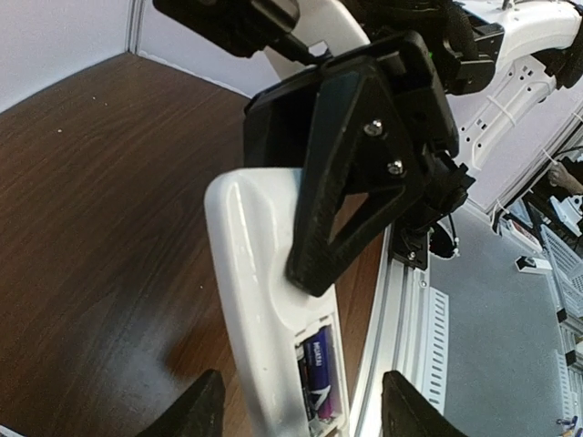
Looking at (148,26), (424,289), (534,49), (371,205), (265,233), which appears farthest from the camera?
(148,26)

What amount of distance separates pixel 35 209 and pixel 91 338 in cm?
18.8

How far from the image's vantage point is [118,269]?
11.32 inches

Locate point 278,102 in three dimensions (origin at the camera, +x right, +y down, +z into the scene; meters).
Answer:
(-0.009, -0.056, 0.130)

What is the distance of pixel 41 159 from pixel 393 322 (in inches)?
21.28

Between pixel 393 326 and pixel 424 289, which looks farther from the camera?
pixel 424 289

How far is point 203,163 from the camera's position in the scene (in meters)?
0.433

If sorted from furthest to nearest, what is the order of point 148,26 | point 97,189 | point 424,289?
point 148,26 > point 424,289 > point 97,189

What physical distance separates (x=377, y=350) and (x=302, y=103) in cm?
30.2

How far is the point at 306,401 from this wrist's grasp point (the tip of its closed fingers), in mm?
13

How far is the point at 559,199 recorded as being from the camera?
951mm

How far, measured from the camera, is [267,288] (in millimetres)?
92

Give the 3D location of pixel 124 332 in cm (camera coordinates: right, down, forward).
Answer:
(-16.8, 10.1, 25.1)

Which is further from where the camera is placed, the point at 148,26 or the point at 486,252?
the point at 148,26

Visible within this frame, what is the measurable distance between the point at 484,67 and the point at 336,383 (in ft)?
0.733

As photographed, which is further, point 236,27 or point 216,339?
point 216,339

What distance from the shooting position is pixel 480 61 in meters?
0.171

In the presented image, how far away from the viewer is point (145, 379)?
0.232 m

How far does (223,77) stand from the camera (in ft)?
2.068

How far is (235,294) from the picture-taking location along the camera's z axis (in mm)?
89

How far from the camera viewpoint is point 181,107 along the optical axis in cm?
50.5

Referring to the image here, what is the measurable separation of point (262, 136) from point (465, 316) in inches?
17.19

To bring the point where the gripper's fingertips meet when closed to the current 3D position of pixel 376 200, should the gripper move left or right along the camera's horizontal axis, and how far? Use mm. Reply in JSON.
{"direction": "right", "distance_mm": 31}

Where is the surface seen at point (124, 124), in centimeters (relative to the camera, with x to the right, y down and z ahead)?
(-28.7, -16.9, 42.8)

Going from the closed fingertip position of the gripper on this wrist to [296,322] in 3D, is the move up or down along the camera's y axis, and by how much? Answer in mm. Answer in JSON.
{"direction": "up", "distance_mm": 22}

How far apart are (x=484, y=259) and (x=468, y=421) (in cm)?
33.3

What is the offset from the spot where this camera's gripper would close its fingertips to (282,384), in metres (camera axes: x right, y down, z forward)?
(-0.007, 0.000, 0.001)
